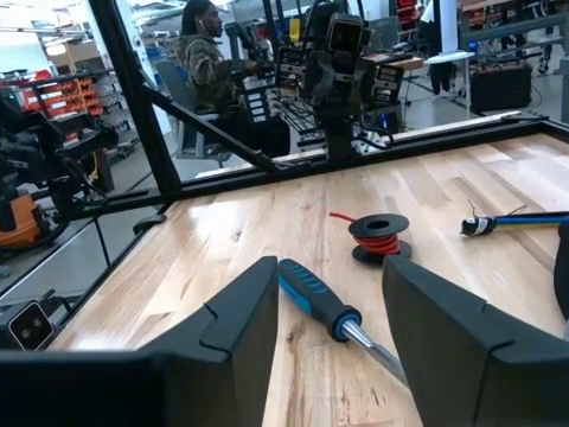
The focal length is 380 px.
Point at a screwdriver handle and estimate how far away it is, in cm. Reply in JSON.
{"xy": [308, 291], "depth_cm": 35.8}
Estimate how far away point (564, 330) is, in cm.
27.5
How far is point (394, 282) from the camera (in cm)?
9.5
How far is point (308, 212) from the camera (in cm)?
59.5
